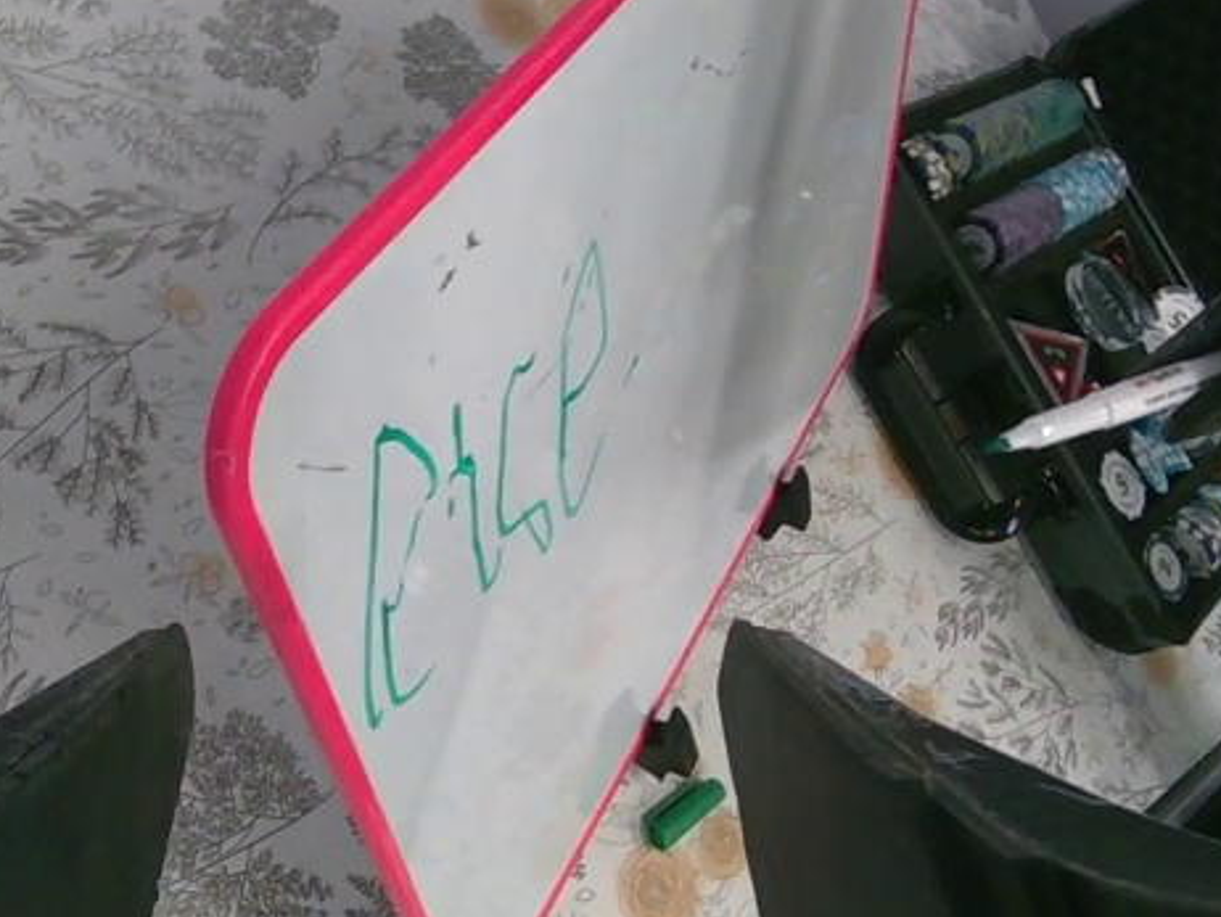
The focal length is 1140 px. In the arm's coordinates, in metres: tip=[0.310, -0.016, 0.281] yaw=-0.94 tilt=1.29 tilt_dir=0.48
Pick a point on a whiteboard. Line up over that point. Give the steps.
Whiteboard: pixel (529, 381)
Going straight down, the gripper lands at: (95, 839)
Gap right in the image ≈ 0.053 m
Gap up in the image ≈ 0.086 m
Image right, in the arm's axes = (cos(yaw), sin(yaw)) = (cos(-0.94), sin(-0.94)) = (0.590, -0.808)
Image up, in the arm's axes = (-sin(yaw), cos(yaw)) = (0.808, 0.590)
Move = gap right * image right + gap up * image up = 0.053 * (0.590, -0.808) + 0.086 * (0.808, 0.590) = (0.101, 0.008) m
Goal = tip + move = (0.310, -0.016) + (0.101, 0.008) = (0.411, -0.008) m
Distance to move = sqrt(0.101^2 + 0.008^2) = 0.101 m
Lined up to begin with (within 0.02 m)? 0.101 >= 0.02, so no
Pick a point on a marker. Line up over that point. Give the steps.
Marker: pixel (1143, 395)
Going straight down, the gripper lands at: (95, 839)
Gap right in the image ≈ 0.211 m
Gap up in the image ≈ 0.099 m
Image right, in the arm's axes = (cos(yaw), sin(yaw)) = (cos(-0.94), sin(-0.94)) = (0.590, -0.808)
Image up, in the arm's axes = (-sin(yaw), cos(yaw)) = (0.808, 0.590)
Move = gap right * image right + gap up * image up = 0.211 * (0.590, -0.808) + 0.099 * (0.808, 0.590) = (0.204, -0.112) m
Goal = tip + move = (0.310, -0.016) + (0.204, -0.112) = (0.514, -0.128) m
Distance to move = sqrt(0.204^2 + (-0.112)^2) = 0.233 m
Lined up to begin with (within 0.02 m)? 0.233 >= 0.02, so no
